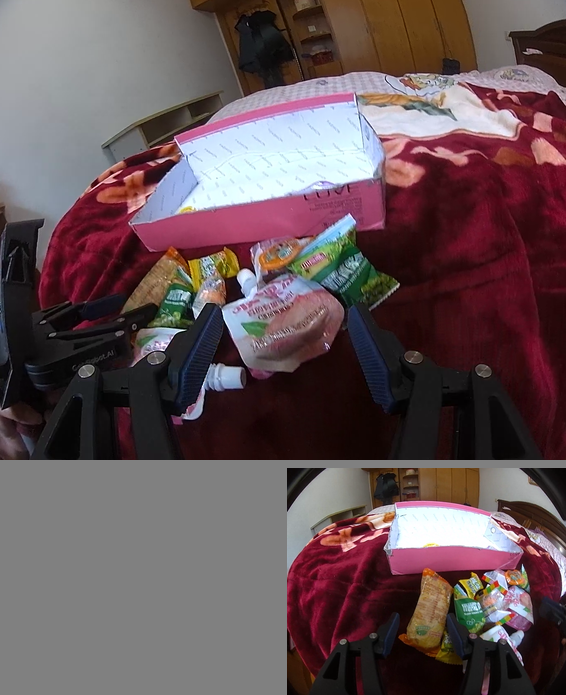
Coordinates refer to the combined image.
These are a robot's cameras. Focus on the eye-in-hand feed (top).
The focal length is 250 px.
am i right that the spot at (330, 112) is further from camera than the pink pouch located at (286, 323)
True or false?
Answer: True.
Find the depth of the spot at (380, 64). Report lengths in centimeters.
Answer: ~216.2 cm.
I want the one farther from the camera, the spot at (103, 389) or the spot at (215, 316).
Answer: The spot at (215, 316).
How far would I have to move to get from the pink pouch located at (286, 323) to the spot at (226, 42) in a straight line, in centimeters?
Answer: ~387.9 cm.
